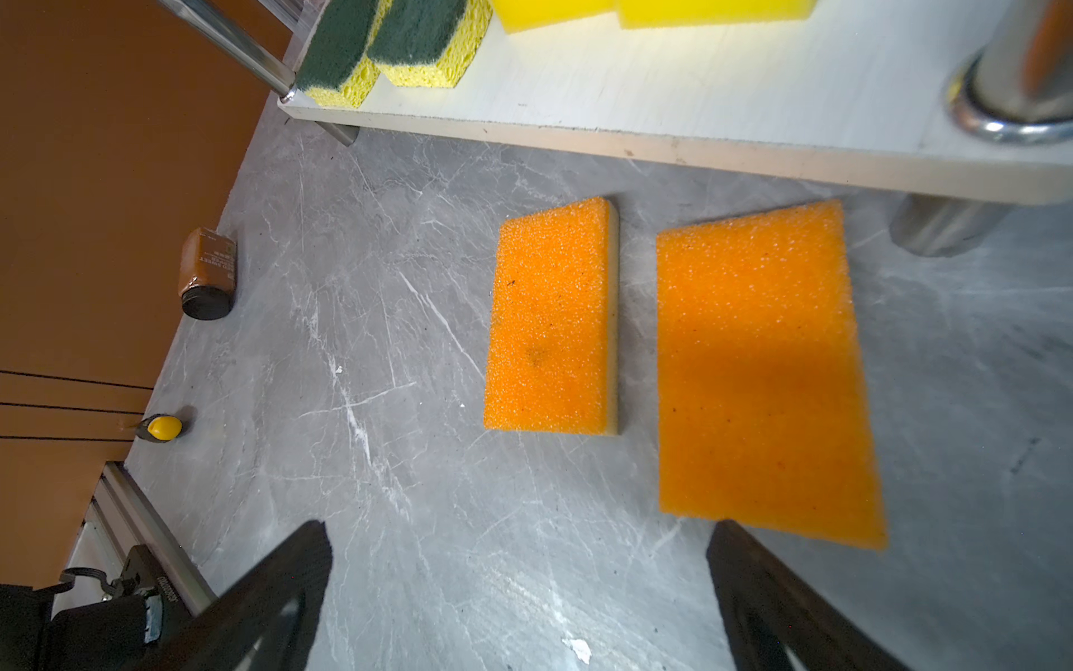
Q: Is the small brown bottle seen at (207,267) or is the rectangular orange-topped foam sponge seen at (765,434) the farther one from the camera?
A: The small brown bottle.
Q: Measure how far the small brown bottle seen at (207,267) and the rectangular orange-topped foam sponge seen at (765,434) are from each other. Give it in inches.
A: Roughly 22.0 inches.
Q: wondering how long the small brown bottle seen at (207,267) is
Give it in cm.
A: Roughly 10.9 centimeters.
